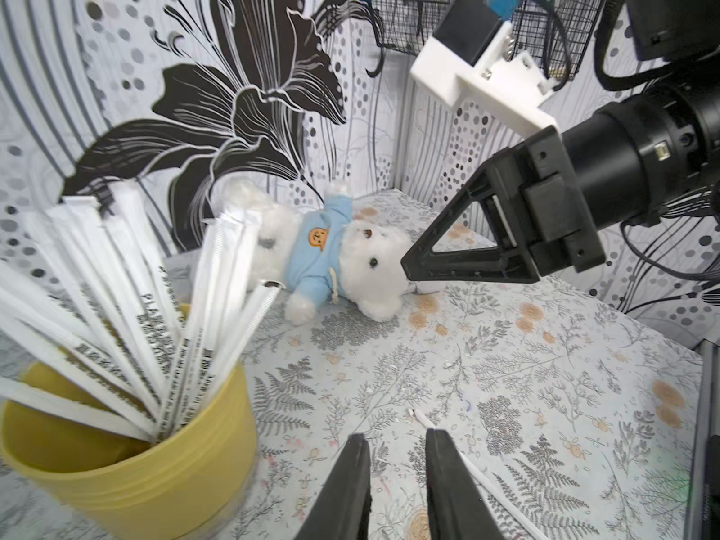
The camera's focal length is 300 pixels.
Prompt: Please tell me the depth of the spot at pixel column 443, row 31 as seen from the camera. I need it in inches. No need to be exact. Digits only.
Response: 6

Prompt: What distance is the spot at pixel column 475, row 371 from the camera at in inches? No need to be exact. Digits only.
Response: 16

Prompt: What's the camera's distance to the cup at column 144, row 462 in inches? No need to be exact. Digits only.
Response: 7

